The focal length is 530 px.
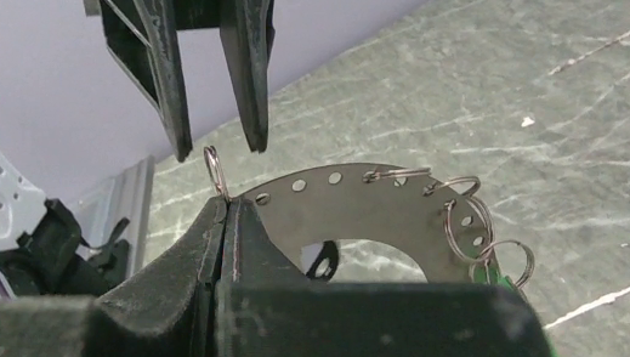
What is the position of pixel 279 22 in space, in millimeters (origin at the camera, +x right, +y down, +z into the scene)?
(-52, -226, 748)

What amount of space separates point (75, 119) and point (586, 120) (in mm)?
665

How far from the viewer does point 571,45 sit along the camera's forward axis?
21.12 inches

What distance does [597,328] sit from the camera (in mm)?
341

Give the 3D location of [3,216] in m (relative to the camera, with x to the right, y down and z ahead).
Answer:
(-0.292, 0.037, 0.464)

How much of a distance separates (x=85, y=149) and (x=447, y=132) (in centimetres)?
55.9

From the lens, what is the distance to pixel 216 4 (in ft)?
0.692

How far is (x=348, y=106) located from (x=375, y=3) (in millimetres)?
202

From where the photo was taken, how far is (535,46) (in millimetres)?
561

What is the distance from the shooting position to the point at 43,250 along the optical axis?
499 mm

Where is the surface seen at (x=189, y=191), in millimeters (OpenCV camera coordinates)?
(-168, 17, 692)

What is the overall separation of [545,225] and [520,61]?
21.8 centimetres

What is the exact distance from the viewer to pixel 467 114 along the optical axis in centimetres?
53.7

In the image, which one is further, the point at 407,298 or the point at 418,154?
the point at 418,154

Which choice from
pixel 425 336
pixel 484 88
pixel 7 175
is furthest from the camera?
pixel 484 88

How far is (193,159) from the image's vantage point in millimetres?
754

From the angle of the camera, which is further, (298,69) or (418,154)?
(298,69)

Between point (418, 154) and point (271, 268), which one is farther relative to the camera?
point (418, 154)

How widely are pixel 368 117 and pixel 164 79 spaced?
1.535 ft

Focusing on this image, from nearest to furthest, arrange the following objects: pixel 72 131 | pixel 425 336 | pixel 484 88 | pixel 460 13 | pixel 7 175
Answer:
pixel 425 336 → pixel 7 175 → pixel 484 88 → pixel 460 13 → pixel 72 131

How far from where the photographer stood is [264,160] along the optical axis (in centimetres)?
65.7

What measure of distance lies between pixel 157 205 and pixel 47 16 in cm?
30.2

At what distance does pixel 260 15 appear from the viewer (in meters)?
0.168
